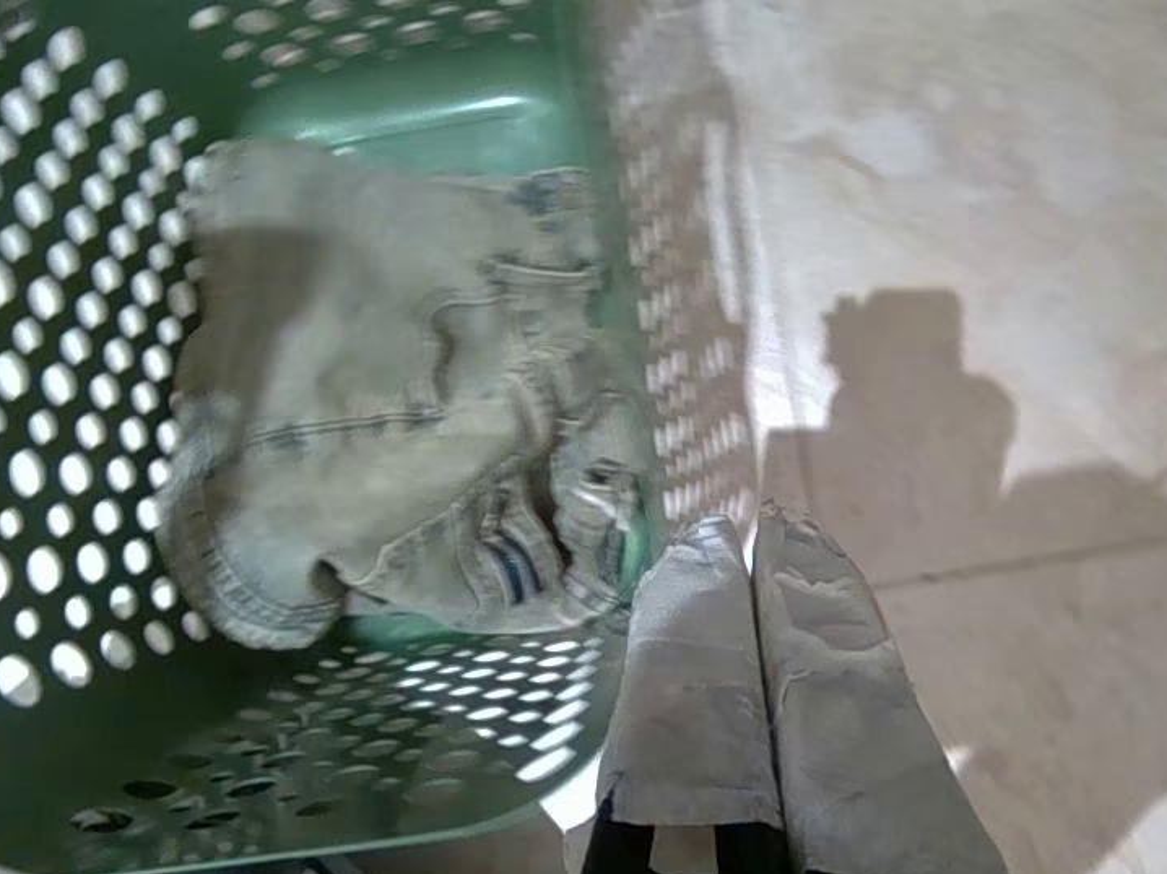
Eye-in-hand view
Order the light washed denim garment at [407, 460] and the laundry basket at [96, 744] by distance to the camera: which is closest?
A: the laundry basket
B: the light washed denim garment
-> A
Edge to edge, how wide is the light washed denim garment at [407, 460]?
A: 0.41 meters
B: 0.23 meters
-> B
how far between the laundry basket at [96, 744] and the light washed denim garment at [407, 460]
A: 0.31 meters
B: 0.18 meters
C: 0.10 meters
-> B
